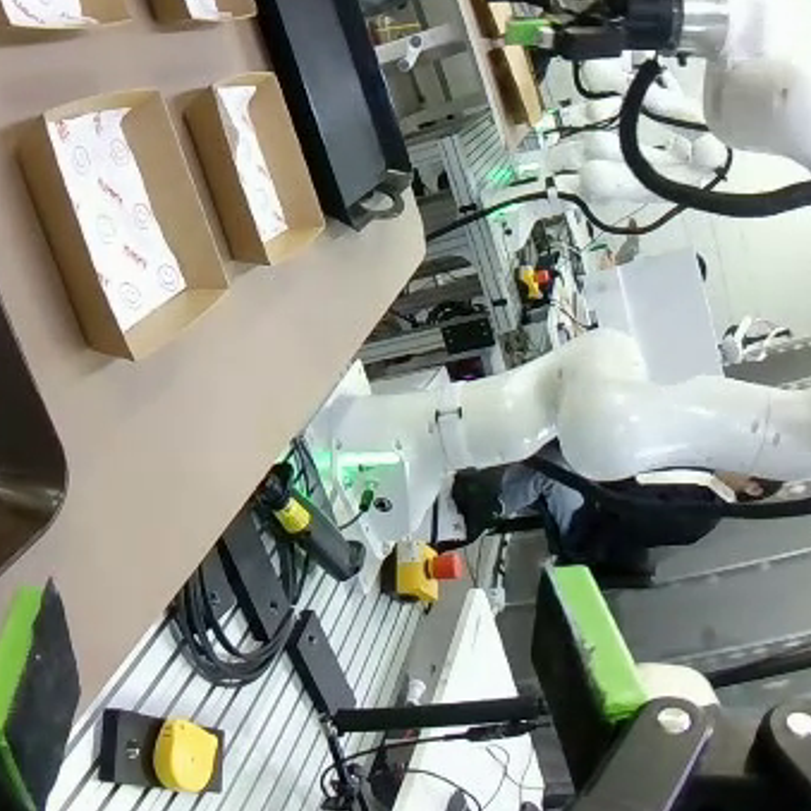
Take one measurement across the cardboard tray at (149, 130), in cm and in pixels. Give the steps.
Actual size ≈ 15.5 cm
Edges: (80, 101), (169, 339)
Apparent size = √((169 - 80)² + (339 - 101)²) = 254 px
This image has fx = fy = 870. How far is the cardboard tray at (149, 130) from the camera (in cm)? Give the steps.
Depth = focal length × actual size / apparent size = 870 × 15.5 / 254 = 53.1 cm
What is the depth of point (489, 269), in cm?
251.1
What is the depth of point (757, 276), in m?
3.91
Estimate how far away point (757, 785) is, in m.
0.08
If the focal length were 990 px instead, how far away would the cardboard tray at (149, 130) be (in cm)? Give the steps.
Depth = focal length × actual size / apparent size = 990 × 15.5 / 254 = 60.4 cm
